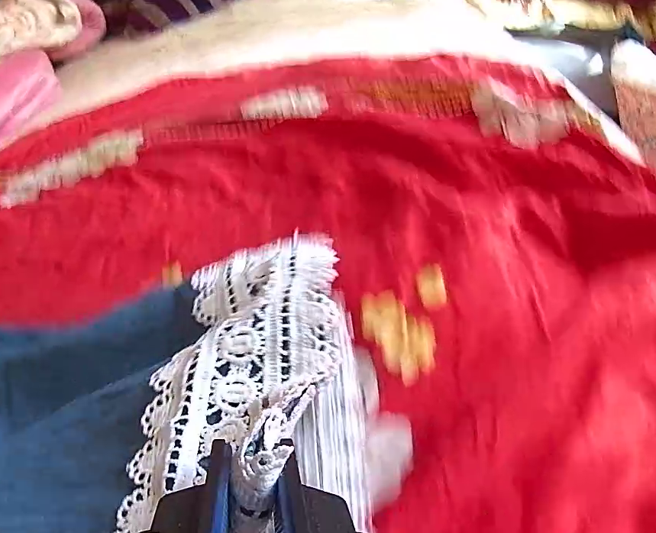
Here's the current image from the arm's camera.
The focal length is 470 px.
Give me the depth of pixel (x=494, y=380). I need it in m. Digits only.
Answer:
0.215
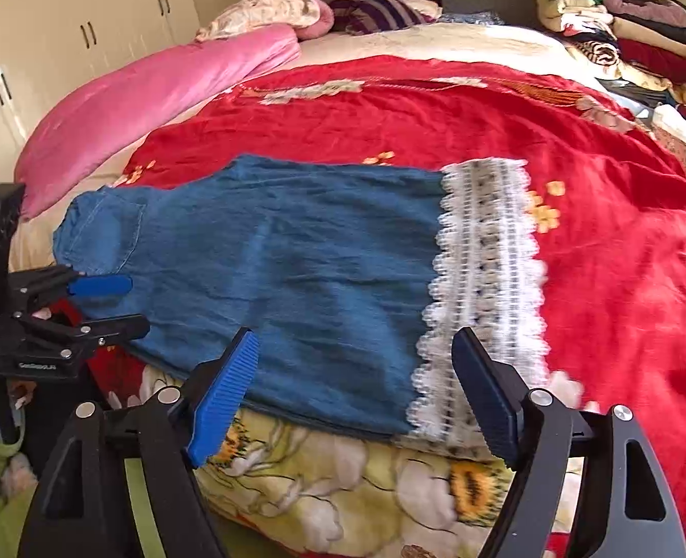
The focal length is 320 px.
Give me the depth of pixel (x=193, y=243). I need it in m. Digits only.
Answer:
0.255
